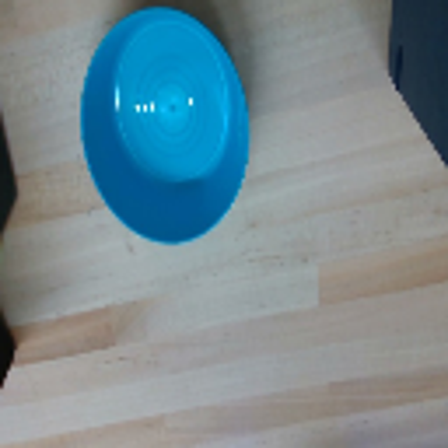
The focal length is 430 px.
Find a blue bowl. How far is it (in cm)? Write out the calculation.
Position in the image: (166, 117)
Endpoints: (82, 126), (246, 126)
Span in pixels = 246 − 82 = 164 px
Physical span ≈ 12.1 cm
Distance from the camera = focal length × physical span / span in pixels = 430 × 12.1 / 164 = 31.7 cm
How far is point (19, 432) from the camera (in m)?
0.45
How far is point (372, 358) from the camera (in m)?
0.42
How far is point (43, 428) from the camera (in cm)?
44.9
